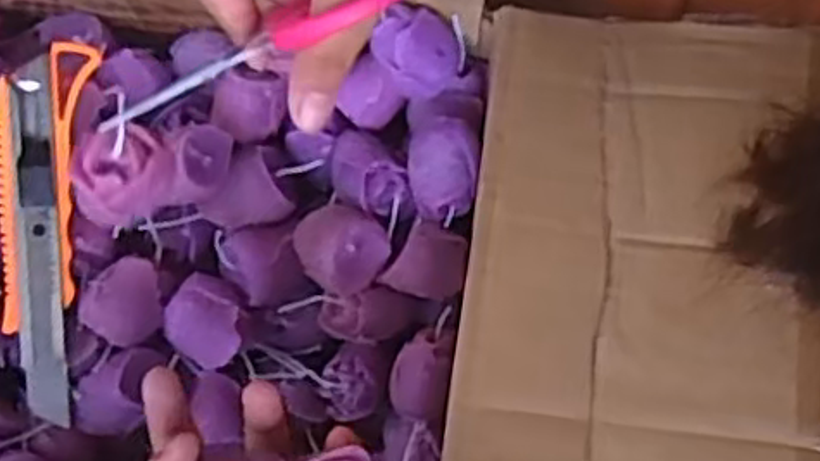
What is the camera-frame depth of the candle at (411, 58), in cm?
47.1
